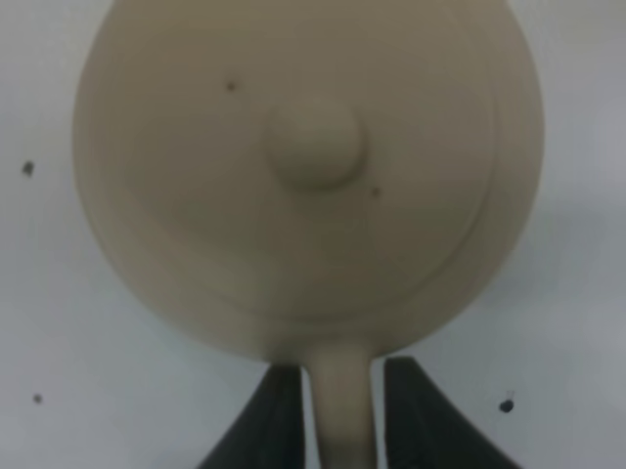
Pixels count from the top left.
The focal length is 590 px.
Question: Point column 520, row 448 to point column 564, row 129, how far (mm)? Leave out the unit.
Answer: 97

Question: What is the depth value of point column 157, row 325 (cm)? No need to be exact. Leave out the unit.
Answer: 16

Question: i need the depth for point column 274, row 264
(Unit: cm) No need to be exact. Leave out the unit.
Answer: 12

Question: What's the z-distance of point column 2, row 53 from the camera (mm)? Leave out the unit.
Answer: 149

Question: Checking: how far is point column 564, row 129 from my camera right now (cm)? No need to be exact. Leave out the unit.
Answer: 17

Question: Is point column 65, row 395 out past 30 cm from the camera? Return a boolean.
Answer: False

